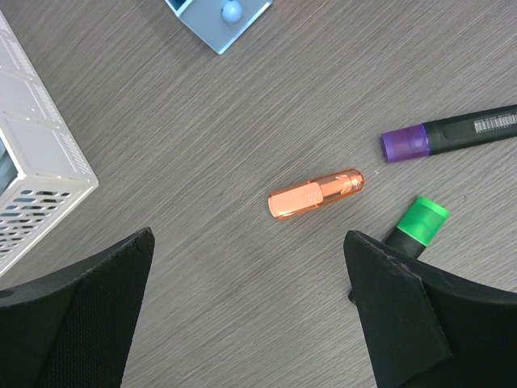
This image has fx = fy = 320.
Let me know the length of the orange highlighter at (x=296, y=200). Answer in millimeters.
84

Length of the straight line joining the orange highlighter at (x=296, y=200) and the purple-black highlighter at (x=471, y=129) in millimeters?
146

Any idea how wide the orange highlighter at (x=296, y=200) is in millimeters?
23

Tell me the distance between the camera and the purple-black highlighter at (x=471, y=129). Answer in millimeters.
242

Looking at this photo, what's the depth of the orange highlighter at (x=296, y=200) in millimeters?
280

